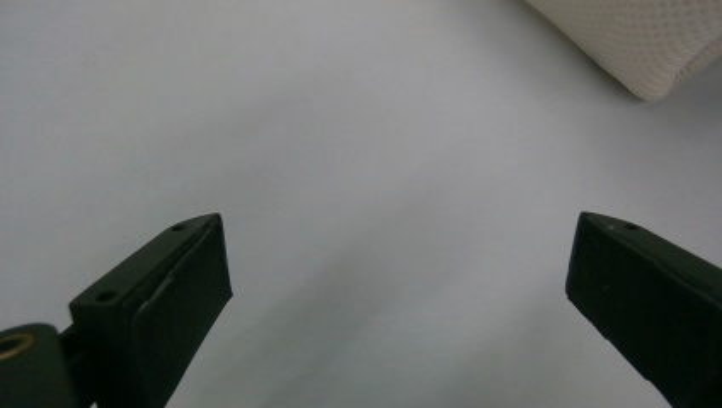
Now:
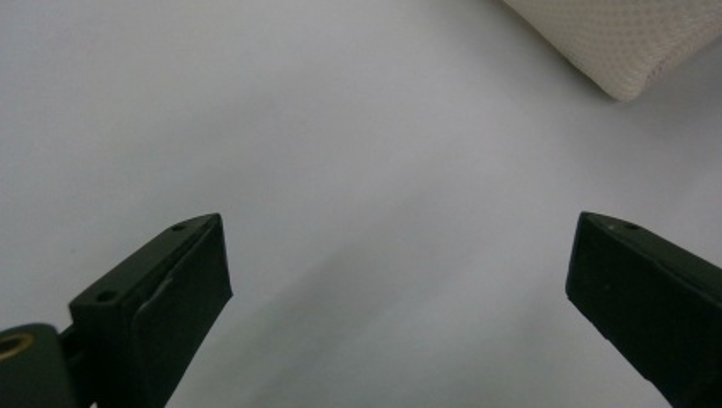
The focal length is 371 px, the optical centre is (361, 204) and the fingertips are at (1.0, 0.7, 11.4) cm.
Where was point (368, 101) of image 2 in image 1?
[384, 101]
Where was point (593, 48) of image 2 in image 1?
[620, 49]
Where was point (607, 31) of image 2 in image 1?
[633, 33]
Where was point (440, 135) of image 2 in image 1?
[457, 134]
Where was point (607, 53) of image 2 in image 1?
[633, 54]
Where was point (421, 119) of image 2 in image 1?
[438, 119]
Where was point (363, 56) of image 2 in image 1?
[380, 58]
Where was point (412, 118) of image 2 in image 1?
[429, 117]
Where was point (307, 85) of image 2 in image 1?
[322, 87]
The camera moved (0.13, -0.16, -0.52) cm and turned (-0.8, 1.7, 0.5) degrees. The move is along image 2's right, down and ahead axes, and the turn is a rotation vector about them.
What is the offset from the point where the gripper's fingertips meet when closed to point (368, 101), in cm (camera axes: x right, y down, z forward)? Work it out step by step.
Same point in image 1: (384, 101)
Lens distortion: small
With the camera's turn undone = (384, 101) rotated by (0.8, -1.7, -0.5) degrees = (372, 95)
Shift in y = 95 - 101 = -6 px, too small to triangulate
Depth by eye ≈ 18.6 cm
Right of the camera = (x - centre x) × depth / focal length = (368 - 361) × 18.6 / 371 = 0.4 cm
Down from the camera = (y - centre y) × depth / focal length = (101 - 204) × 18.6 / 371 = -5.2 cm
From the fingertips = (right, down, depth) - fingertips = (0.4, -5.2, 18.6) - (1.0, 0.7, 11.4) = (-0.6, -5.9, 7.2) cm
Between the fingers? no
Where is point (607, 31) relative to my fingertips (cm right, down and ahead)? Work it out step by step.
Same point in image 1: (633, 33)
Lens distortion: small
With the camera's turn undone = (633, 33) rotated by (0.8, -1.7, -0.5) degrees = (617, 28)
Shift in x = 617 - 607 = 10 px
Pixels from centre = 617 - 361 = 256 px
Depth = (focal length × move right - pixels from centre × move ahead) / shift = (371 × 0.13 - 256 × (-0.52)) / 10 = (48.23 - (-133.12)) / 10 = 181.35 / 10 = 18.1 cm
Right of the camera ≈ 12.1 cm
Down from the camera ≈ -8.6 cm
From the fingertips = (right, down, depth) - fingertips = (12.1, -8.6, 18.1) - (1.0, 0.7, 11.4) = (11.1, -9.3, 6.7) cm
Between the fingers? no
